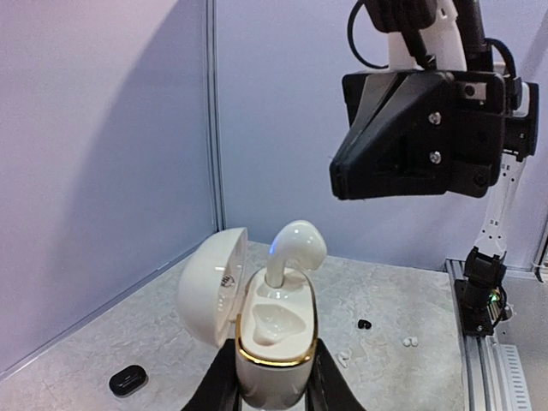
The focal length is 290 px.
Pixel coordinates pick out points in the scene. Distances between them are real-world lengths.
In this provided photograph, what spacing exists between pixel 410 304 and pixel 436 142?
1.778 feet

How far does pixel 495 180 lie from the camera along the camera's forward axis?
12.6 centimetres

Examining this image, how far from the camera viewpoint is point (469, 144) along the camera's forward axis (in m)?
0.124

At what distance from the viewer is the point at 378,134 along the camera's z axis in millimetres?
111

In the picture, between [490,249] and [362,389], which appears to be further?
[490,249]

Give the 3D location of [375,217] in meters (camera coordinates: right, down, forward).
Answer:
(0.289, 0.046, 0.776)

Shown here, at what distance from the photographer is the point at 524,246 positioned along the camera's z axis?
0.594 metres

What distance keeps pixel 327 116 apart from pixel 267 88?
0.195 meters

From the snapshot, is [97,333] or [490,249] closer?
[490,249]

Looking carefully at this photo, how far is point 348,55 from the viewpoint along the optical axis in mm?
674

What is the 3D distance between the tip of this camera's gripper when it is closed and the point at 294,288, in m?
0.025

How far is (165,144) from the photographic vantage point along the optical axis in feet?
2.410

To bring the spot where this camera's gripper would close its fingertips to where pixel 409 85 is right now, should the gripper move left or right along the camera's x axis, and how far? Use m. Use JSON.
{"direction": "right", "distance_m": 0.065}

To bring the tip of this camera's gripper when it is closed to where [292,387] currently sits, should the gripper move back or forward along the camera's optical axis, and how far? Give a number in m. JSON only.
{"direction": "back", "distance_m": 0.026}

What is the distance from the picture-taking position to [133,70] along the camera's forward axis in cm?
58.9

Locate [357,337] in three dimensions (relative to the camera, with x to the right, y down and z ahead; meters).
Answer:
(0.158, 0.251, 0.481)

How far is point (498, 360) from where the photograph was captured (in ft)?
1.175

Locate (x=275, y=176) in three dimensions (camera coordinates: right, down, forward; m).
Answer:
(0.011, -0.074, 0.871)

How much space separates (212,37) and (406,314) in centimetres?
92.9

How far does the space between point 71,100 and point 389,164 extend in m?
0.589

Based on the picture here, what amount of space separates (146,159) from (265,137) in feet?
1.144

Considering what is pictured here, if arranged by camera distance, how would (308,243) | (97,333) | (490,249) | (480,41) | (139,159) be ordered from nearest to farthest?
(308,243), (480,41), (490,249), (97,333), (139,159)

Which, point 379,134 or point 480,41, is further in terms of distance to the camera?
point 480,41

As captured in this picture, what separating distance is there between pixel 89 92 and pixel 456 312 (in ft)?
2.961

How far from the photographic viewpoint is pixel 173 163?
77.3 cm

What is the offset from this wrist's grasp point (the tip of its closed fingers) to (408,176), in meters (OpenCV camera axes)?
(0.064, -0.064, 0.033)

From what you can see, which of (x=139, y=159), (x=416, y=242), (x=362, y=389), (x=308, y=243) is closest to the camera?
(x=308, y=243)
